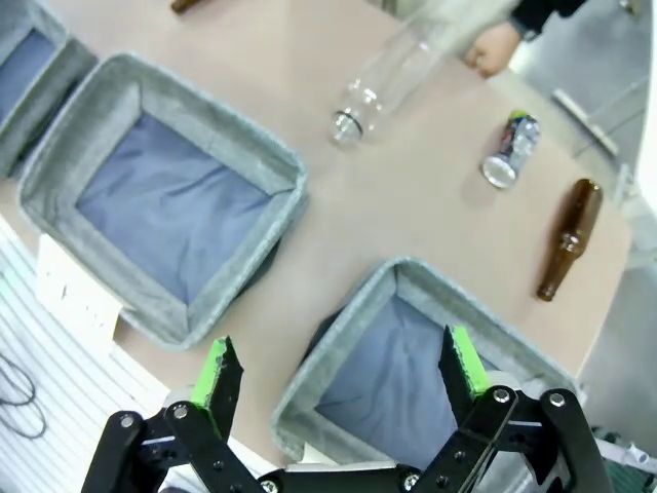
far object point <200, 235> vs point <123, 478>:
point <200, 235>
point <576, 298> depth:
45.5cm
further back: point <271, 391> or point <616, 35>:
point <616, 35>
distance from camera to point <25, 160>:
38.9cm
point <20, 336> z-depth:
48.8cm
